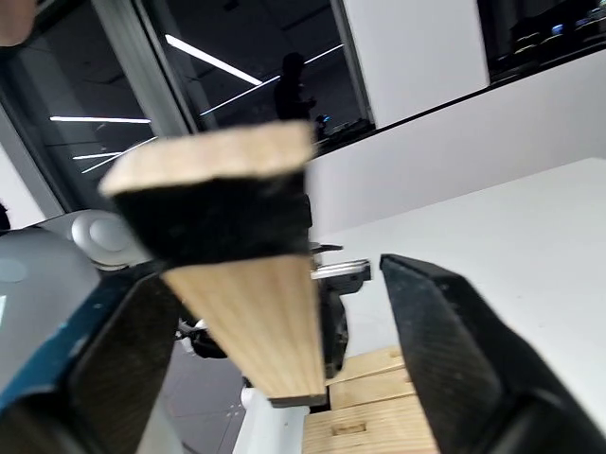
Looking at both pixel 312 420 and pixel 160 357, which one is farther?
pixel 312 420

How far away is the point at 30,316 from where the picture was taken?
193 millimetres

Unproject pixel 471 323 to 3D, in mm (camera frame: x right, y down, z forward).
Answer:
(37, 17, 61)

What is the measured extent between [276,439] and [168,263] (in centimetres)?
35.0

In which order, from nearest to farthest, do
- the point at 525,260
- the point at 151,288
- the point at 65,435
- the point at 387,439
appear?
the point at 65,435 → the point at 151,288 → the point at 387,439 → the point at 525,260

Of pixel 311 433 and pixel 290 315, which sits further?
pixel 311 433

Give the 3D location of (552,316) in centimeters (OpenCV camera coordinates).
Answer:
(31.1, 8.8, 34.8)

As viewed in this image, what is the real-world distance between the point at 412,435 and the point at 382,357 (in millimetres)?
103

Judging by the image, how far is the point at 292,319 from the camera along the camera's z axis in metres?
0.094

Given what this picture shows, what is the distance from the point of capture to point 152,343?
75 mm

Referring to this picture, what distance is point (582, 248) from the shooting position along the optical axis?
17.03 inches

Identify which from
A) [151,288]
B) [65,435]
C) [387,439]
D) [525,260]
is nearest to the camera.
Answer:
[65,435]

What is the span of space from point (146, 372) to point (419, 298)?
7.3 centimetres

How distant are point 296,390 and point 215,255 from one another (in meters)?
0.103

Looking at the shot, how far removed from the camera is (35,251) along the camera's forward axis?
8.43 inches

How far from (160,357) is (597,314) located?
46.0 centimetres

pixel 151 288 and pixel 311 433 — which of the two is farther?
pixel 311 433

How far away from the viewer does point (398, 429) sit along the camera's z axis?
270 millimetres

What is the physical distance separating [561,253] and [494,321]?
0.530 meters

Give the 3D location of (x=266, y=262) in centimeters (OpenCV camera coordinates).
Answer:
(-0.8, 0.5, 7.2)

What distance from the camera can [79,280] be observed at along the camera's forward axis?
235 mm

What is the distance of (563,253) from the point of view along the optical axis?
441 millimetres

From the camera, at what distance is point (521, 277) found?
16.90 inches
